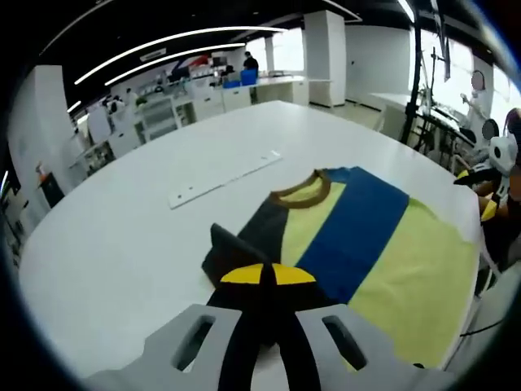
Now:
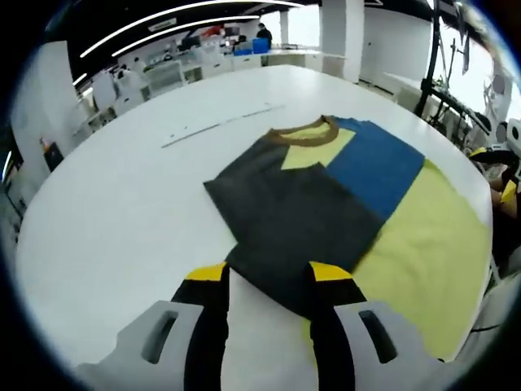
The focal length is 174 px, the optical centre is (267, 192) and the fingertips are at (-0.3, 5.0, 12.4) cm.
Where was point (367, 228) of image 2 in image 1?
[356, 277]
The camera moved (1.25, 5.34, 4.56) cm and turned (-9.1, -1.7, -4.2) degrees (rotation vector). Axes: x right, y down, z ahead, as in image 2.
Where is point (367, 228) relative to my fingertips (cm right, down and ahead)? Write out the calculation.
Same point in image 1: (356, 277)
Lens distortion: too large to triangulate
Depth by eye ≈ 15.4 cm
Right of the camera ≈ 10.3 cm
Down from the camera ≈ 3.7 cm
Offset = (right, down, depth) - fingertips = (10.3, 3.7, 15.4) - (-0.3, 5.0, 12.4) = (10.6, -1.3, 3.0) cm
If I closed now, would that point be between the fingertips? no
